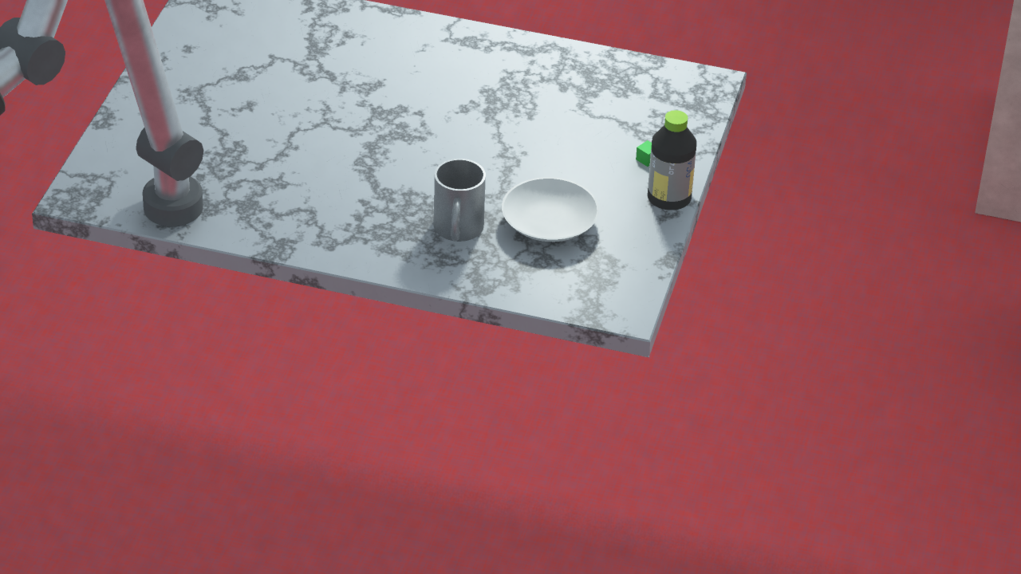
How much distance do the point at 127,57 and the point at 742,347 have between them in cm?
166.9

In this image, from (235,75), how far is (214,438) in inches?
35.26

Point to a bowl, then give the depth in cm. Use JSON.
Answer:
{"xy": [549, 209], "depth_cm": 377.0}

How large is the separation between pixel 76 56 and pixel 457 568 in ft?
5.002

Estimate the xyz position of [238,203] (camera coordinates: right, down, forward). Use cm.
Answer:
(-36.4, -11.1, 376.4)

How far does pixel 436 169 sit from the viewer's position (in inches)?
145.47

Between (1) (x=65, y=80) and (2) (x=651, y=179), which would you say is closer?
(2) (x=651, y=179)

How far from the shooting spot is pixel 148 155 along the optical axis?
144.40 inches

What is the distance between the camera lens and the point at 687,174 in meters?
3.753

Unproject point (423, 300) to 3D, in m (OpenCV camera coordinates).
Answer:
(-0.112, 0.018, 3.647)

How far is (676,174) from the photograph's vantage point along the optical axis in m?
3.742

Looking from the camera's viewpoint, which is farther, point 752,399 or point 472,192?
point 752,399

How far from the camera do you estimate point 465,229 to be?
3.708 m

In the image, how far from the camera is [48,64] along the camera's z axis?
132.62 inches

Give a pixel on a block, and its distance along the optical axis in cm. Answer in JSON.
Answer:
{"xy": [644, 153], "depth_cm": 384.3}

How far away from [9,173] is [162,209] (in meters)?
1.552

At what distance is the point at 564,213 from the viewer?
376.5 centimetres

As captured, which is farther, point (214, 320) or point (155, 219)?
point (214, 320)

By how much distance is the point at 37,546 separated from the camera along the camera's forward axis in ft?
14.698
